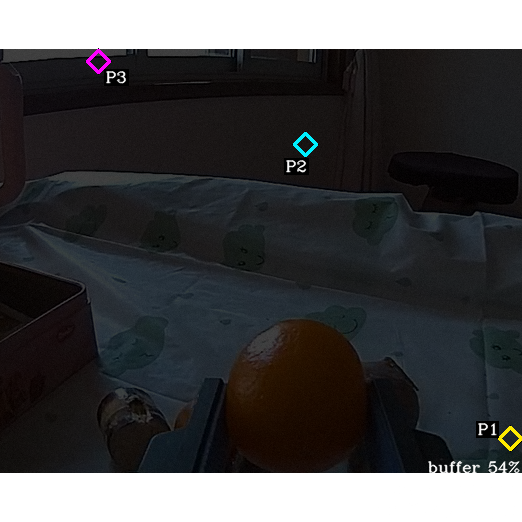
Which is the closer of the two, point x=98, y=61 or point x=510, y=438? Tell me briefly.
point x=510, y=438
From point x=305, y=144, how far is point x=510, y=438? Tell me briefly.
Estimated: 209.5 cm.
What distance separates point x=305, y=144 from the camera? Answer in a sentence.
The depth is 222.4 cm.
